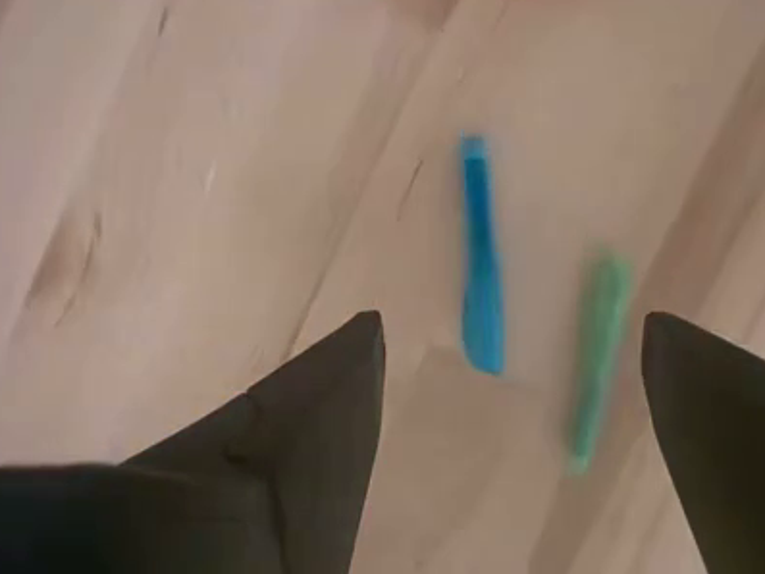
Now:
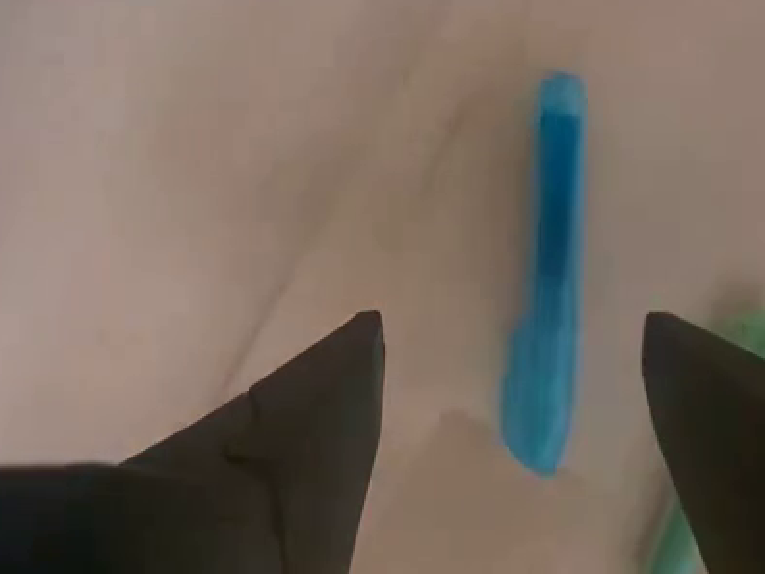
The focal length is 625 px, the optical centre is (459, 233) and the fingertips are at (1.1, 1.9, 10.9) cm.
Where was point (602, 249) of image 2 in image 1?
[511, 231]
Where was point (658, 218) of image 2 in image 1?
[542, 210]
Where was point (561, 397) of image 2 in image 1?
[497, 321]
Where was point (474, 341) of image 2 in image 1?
[441, 297]
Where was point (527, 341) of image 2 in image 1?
[473, 290]
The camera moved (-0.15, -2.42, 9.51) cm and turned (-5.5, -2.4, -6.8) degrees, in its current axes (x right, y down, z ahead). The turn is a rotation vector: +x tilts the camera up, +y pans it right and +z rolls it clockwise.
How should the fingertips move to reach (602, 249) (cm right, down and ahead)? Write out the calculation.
Same point in image 1: (511, 231)
Lens distortion: small
Corrected for the turn = (511, 231) rotated by (5.5, 2.4, 6.8) degrees = (541, 179)
Shift in y = 179 − 249 = -70 px
Pixels from centre = 179 − 233 = -54 px
Depth = (focal length × move down − pixels from centre × move ahead) ÷ shift = (625 × (-2.42) − (-54) × 9.51) ÷ (-70) = (-1512.5 − (-513.54)) ÷ (-70) = -998.96 ÷ (-70) = 14.3 cm
Right of the camera = (x − centre x) × depth ÷ focal length = (602 − 459) × 14.3 ÷ 625 = 3.3 cm
Down from the camera = (y − centre y) × depth ÷ focal length = (249 − 233) × 14.3 ÷ 625 = 0.4 cm
From the fingertips = (right, down, depth) − fingertips = (3.3, 0.4, 14.3) − (1.1, 1.9, 10.9) = (2.2, -1.5, 3.4) cm
Would the fingertips close on that exact spot? no
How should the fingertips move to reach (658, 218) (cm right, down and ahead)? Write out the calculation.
Same point in image 1: (542, 210)
Lens distortion: small
Corrected for the turn = (542, 210) rotated by (5.5, 2.4, 6.8) degrees = (575, 161)
Shift in x = 575 − 658 = -83 px
Pixels from centre = 575 − 459 = 116 px
Depth = (focal length × move right − pixels from centre × move ahead) ÷ shift = (625 × (-0.15) − 116 × 9.51) ÷ (-83) = (-93.75 − 1103.16) ÷ (-83) = -1196.91 ÷ (-83) = 14.4 cm
Right of the camera = (x − centre x) × depth ÷ focal length = (658 − 459) × 14.4 ÷ 625 = 4.6 cm
Down from the camera = (y − centre y) × depth ÷ focal length = (218 − 233) × 14.4 ÷ 625 = -0.3 cm
From the fingertips = (right, down, depth) − fingertips = (4.6, -0.3, 14.4) − (1.1, 1.9, 10.9) = (3.5, -2.2, 3.5) cm
Would the fingertips close on that exact spot? no
